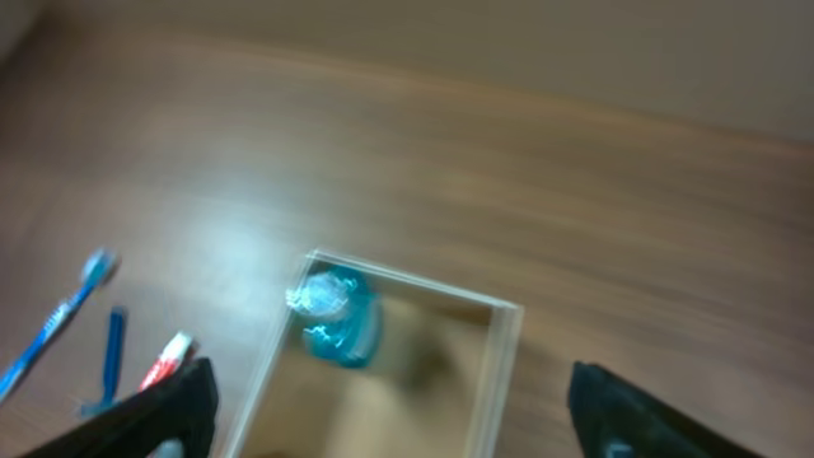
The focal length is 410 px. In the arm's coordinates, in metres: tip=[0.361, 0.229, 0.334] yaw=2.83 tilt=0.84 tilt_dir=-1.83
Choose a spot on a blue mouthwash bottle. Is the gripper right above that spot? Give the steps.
Blue mouthwash bottle: pixel (335, 300)
Going straight down, the gripper lands at: (423, 402)
Gap right in the picture ≈ -0.069 m
Gap up in the picture ≈ 0.073 m
Picture right, in the arm's axes = (cos(yaw), sin(yaw)) = (cos(2.83), sin(2.83)) = (-0.952, 0.307)
Picture up, in the arm's axes = (-sin(yaw), cos(yaw)) = (-0.307, -0.952)
Move = gap right * picture right + gap up * picture up = -0.069 * (-0.952, 0.307) + 0.073 * (-0.307, -0.952) = (0.043, -0.091) m
New position = tip + move = (0.361, 0.229) + (0.043, -0.091) = (0.404, 0.138) m
Distance to move = sqrt(0.043^2 + (-0.091)^2) = 0.101 m
Lined up (within 0.02 m)? 0.101 >= 0.02, so no
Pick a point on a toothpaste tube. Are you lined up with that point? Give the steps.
Toothpaste tube: pixel (176, 355)
Going straight down, the gripper lands at: (423, 402)
Gap right in the picture ≈ -0.260 m
Gap up in the picture ≈ 0.042 m
Picture right, in the arm's axes = (cos(yaw), sin(yaw)) = (cos(2.83), sin(2.83)) = (-0.952, 0.307)
Picture up, in the arm's axes = (-sin(yaw), cos(yaw)) = (-0.307, -0.952)
Move = gap right * picture right + gap up * picture up = -0.260 * (-0.952, 0.307) + 0.042 * (-0.307, -0.952) = (0.235, -0.120) m
New position = tip + move = (0.361, 0.229) + (0.235, -0.120) = (0.596, 0.109) m
Distance to move = sqrt(0.235^2 + (-0.120)^2) = 0.264 m
Lined up (within 0.02 m)? 0.264 >= 0.02, so no
